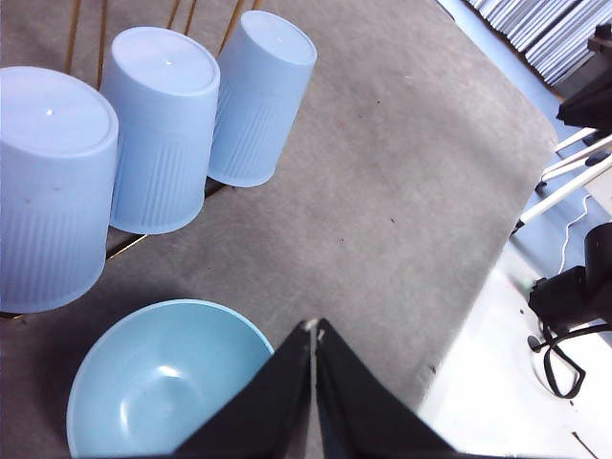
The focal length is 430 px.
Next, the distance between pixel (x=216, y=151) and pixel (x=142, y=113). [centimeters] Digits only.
9.8

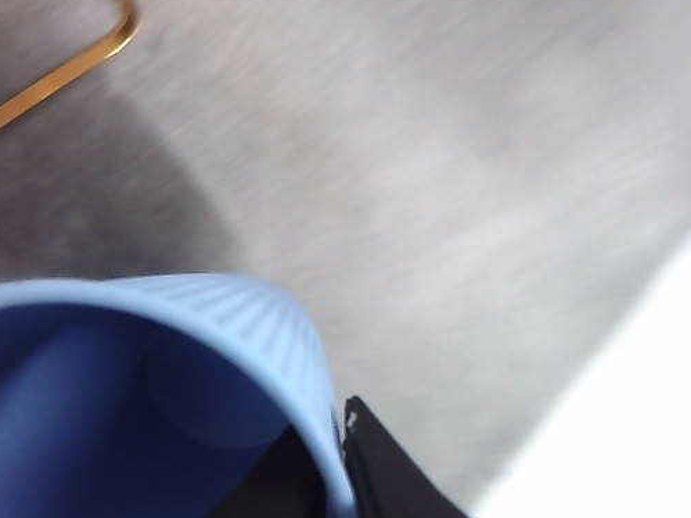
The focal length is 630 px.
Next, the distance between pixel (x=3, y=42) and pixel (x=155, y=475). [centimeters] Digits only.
16.7

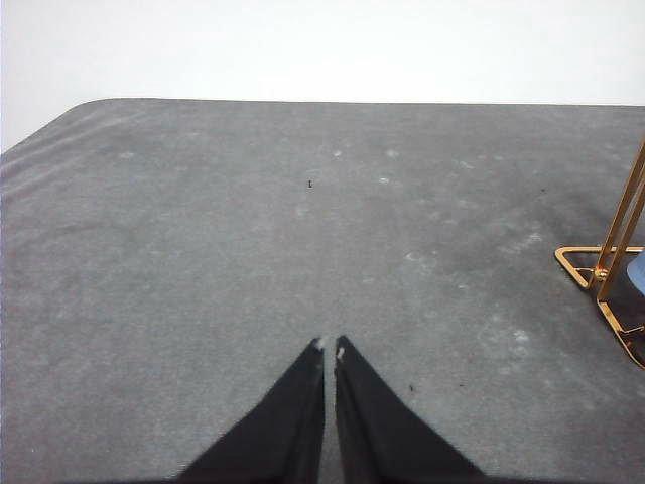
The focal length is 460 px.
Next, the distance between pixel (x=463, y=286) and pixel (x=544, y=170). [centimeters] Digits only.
24.2

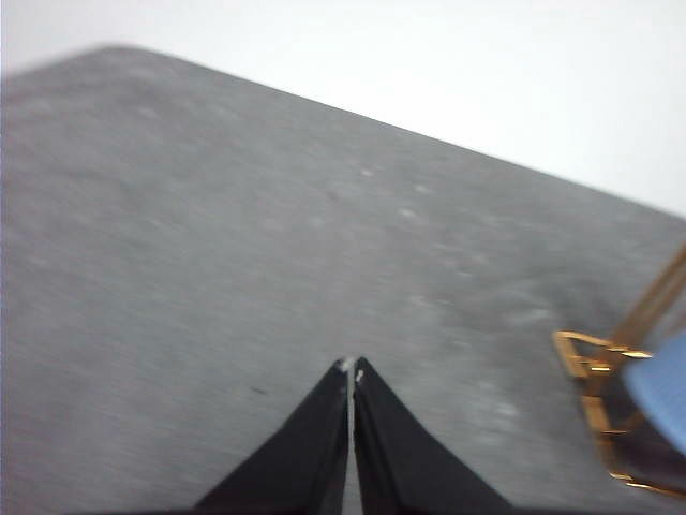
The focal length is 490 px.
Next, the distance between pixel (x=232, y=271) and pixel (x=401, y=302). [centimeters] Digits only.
12.6

